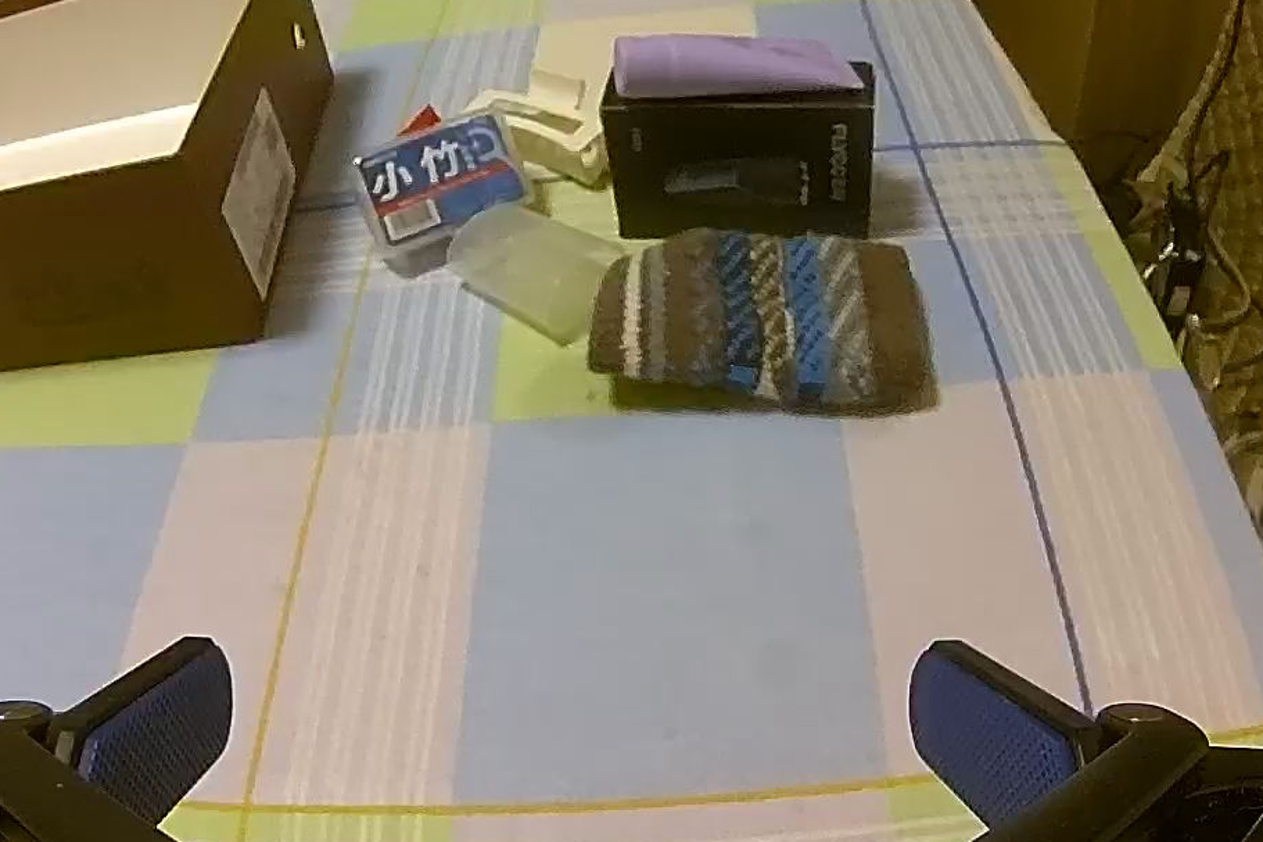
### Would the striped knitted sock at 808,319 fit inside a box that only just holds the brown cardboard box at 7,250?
yes

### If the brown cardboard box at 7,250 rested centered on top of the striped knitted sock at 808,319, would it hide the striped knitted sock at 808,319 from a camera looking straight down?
yes

